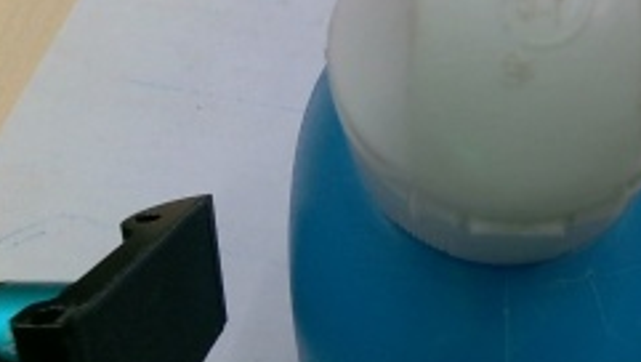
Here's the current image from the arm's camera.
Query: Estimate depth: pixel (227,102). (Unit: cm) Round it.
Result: 28cm
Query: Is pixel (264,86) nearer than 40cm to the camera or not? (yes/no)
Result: yes
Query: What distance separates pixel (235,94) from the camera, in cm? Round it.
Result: 28cm
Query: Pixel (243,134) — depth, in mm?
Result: 274mm
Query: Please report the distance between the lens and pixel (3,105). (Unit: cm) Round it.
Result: 33cm
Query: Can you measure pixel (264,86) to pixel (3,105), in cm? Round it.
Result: 14cm
